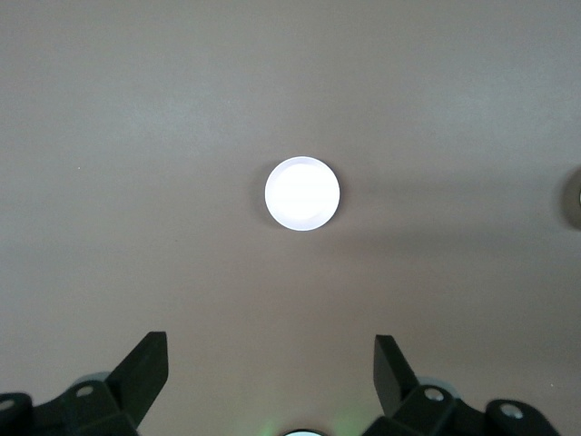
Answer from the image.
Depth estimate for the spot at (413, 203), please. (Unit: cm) Roughly 60.6 cm.
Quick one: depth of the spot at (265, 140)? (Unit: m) The depth is 0.589 m.
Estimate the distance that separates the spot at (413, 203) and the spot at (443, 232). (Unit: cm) 7.7 cm or so.
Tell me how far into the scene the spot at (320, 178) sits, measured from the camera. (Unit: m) Around 0.595 m.
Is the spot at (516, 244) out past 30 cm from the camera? yes
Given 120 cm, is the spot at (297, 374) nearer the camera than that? yes
